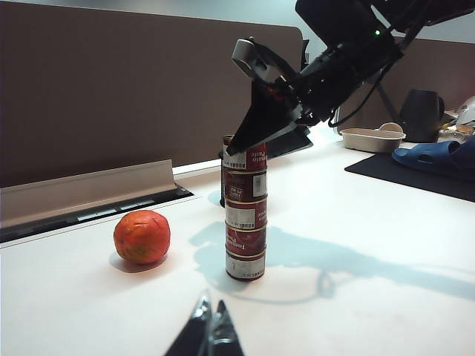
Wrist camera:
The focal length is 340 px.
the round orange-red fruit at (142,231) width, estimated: 6.9 cm
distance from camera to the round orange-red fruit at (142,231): 42.8 cm
